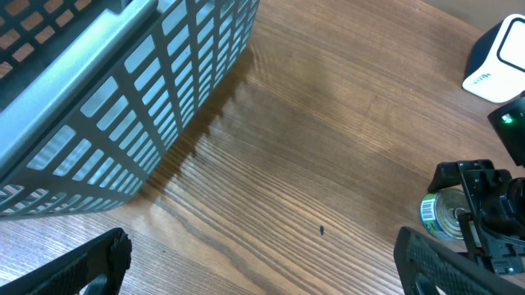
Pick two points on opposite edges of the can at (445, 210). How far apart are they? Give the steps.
Physical span ≈ 6.9 cm
Edge pixels: (445, 189), (445, 239)
Span in the image = 239 - 189 = 50 px
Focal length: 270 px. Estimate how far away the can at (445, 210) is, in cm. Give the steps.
Distance = focal length × physical span / span in the image = 270 × 6.9 / 50 = 37.3 cm
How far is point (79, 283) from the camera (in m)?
0.071
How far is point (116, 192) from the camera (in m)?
0.267
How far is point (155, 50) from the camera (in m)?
0.177
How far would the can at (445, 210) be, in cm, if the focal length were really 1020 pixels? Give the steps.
Distance = focal length × physical span / span in the image = 1020 × 6.9 / 50 = 140.8 cm
